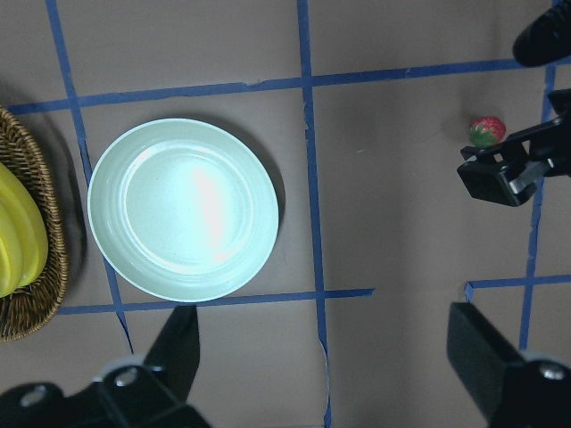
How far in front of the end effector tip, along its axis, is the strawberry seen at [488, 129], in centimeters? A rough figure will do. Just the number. 26
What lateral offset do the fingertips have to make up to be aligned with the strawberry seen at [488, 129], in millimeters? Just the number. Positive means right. +170
